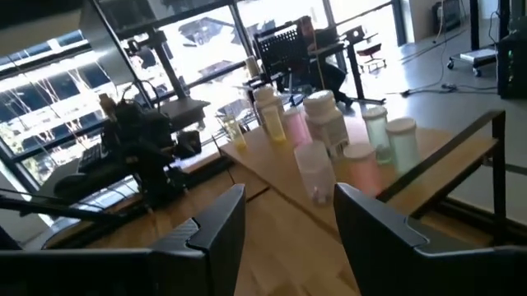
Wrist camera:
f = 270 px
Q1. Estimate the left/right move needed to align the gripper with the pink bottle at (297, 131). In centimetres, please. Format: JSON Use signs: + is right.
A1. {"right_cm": 4.2}

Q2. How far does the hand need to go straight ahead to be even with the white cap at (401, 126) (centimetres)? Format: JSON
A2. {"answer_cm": 13.9}

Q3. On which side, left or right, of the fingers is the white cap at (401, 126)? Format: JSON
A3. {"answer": "right"}

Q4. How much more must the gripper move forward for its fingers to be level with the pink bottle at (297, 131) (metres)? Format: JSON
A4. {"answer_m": 0.376}

